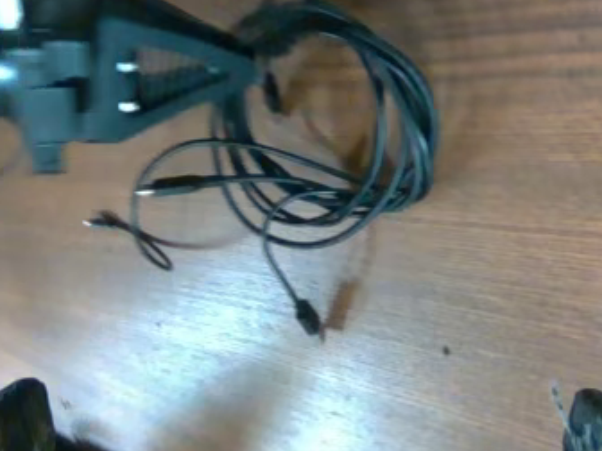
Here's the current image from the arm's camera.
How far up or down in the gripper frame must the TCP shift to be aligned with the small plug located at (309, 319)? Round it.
Down by 5 in.
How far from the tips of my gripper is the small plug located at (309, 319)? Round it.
10 in.
